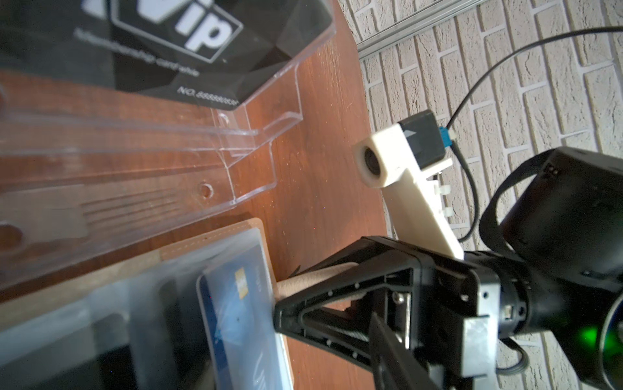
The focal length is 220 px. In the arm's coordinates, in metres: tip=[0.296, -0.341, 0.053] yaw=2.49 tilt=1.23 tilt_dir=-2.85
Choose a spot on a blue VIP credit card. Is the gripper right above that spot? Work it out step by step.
Blue VIP credit card: at (234, 287)
Going straight down, the gripper lands at: (257, 326)
Offset right in the image: about -0.019 m
Offset up in the image: about 0.016 m
Image right, in the arm's axes = (cos(yaw), sin(yaw)) = (cos(2.49), sin(2.49)) = (-0.795, 0.606)
Image up, in the arm's axes = (-sin(yaw), cos(yaw)) = (-0.606, -0.795)
Move = offset right * image right + offset up * image up = -0.019 * (-0.795, 0.606) + 0.016 * (-0.606, -0.795) = (0.005, -0.024) m
New position = tip + move = (0.296, -0.341) + (0.005, -0.024) = (0.301, -0.365) m
Distance to move = sqrt(0.005^2 + (-0.024)^2) = 0.025 m
Lined up (within 0.02 m)? 0.025 >= 0.02, so no
